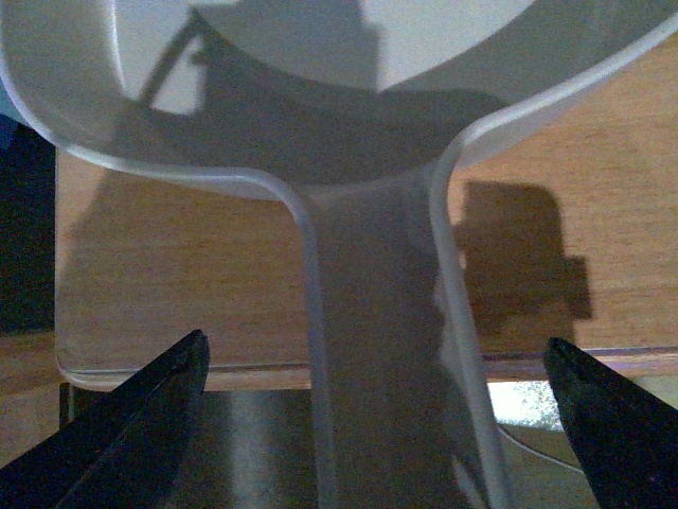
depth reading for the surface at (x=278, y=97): 165 millimetres
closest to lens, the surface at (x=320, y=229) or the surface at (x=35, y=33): the surface at (x=320, y=229)
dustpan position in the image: (x=319, y=139)
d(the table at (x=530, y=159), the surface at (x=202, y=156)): 119 millimetres
